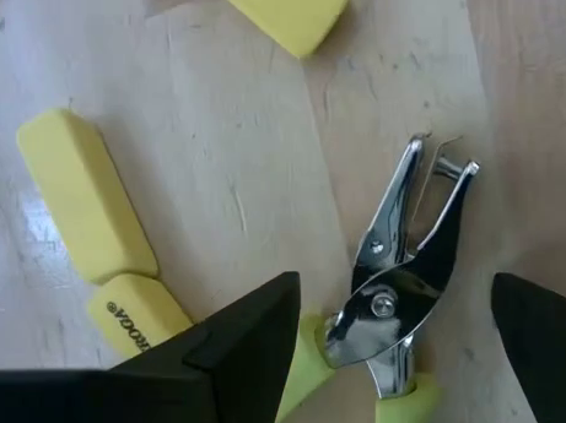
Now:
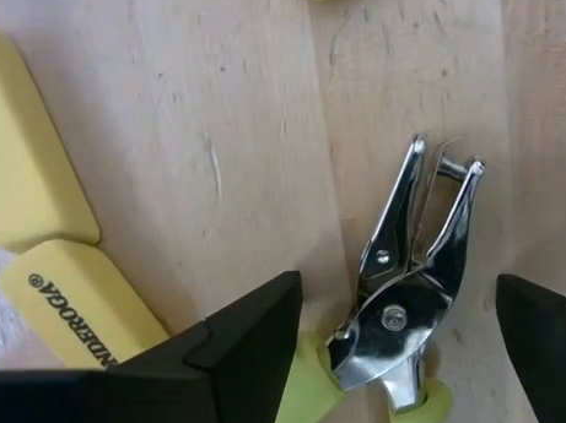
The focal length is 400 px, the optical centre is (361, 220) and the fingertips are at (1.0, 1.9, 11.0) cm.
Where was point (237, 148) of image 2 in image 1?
[255, 190]
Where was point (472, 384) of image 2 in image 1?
[474, 392]
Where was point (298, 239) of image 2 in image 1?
[310, 263]
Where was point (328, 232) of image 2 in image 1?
[336, 256]
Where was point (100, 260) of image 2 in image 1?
[158, 290]
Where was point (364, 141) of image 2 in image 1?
[359, 174]
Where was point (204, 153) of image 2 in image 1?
[230, 196]
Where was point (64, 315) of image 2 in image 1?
[132, 335]
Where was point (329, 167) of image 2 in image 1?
[332, 199]
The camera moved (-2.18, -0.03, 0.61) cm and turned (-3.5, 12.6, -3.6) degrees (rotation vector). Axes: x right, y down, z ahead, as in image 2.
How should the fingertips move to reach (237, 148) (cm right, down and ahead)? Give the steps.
Match in image 1: (255, 190)
Lens distortion: small
Corrected for the turn = (255, 190) rotated by (3.5, -12.6, 3.6) degrees = (155, 151)
Parallax in x = 155 − 237 = -82 px
Pixels from centre = 155 − 361 = -206 px
Depth = (focal length × move right − pixels from centre × move ahead) / parallax = (400 × (-2.18) − (-206) × 0.61) / (-82) = (-872 − (-125.66)) / (-82) = -746.34 / (-82) = 9.1 cm
Right of the camera = (x − centre x) × depth / focal length = (237 − 361) × 9.1 / 400 = -2.8 cm
Down from the camera = (y − centre y) × depth / focal length = (148 − 220) × 9.1 / 400 = -1.6 cm
Offset = (right, down, depth) − fingertips = (-2.8, -1.6, 9.1) − (1.0, 1.9, 11.0) = (-3.8, -3.5, -1.9) cm
Is that point where the fingertips would close? no
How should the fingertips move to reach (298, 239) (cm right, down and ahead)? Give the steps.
Match in image 1: (310, 263)
Lens distortion: small
Corrected for the turn = (310, 263) rotated by (3.5, -12.6, 3.6) degrees = (215, 234)
Parallax in x = 215 − 298 = -83 px
Pixels from centre = 215 − 361 = -146 px
Depth = (focal length × move right − pixels from centre × move ahead) / parallax = (400 × (-2.18) − (-146) × 0.61) / (-83) = (-872 − (-89.06)) / (-83) = -782.94 / (-83) = 9.4 cm
Right of the camera = (x − centre x) × depth / focal length = (298 − 361) × 9.4 / 400 = -1.5 cm
Down from the camera = (y − centre y) × depth / focal length = (239 − 220) × 9.4 / 400 = 0.4 cm
Offset = (right, down, depth) − fingertips = (-1.5, 0.4, 9.4) − (1.0, 1.9, 11.0) = (-2.5, -1.5, -1.6) cm
Is that point where the fingertips would close? no
